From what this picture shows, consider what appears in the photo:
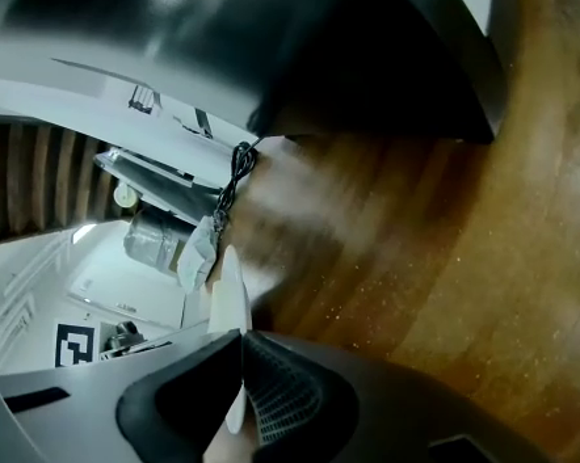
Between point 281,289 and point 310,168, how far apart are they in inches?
5.24

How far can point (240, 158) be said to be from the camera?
1.358 ft

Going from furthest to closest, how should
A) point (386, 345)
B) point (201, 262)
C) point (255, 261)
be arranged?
point (201, 262) > point (255, 261) > point (386, 345)

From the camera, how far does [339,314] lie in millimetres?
121

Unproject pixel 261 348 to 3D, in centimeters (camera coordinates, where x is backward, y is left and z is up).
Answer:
(-8.6, 1.1, -5.6)

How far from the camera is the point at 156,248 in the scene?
2.197m

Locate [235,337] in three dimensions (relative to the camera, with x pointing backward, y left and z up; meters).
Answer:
(-0.092, 0.026, -0.055)

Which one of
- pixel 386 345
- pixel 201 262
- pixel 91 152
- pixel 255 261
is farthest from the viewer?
pixel 91 152

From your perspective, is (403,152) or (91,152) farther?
(91,152)

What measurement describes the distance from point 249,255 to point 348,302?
18.4 centimetres

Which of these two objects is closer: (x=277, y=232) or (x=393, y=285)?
(x=393, y=285)

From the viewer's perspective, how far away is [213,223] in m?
0.440

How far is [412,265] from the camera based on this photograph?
3.81 inches

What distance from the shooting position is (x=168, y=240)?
2199mm

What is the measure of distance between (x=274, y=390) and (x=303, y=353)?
0.075 ft

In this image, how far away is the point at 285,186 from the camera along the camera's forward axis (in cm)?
25.9

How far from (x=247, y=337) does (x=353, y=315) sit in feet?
0.203

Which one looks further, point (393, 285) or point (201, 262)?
point (201, 262)

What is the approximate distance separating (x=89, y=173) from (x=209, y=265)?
135.57 inches

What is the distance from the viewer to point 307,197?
20.5 centimetres

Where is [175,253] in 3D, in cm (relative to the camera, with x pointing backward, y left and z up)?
(-224.4, 146.3, -29.6)

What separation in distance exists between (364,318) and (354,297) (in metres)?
0.014

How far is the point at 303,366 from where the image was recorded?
0.220ft
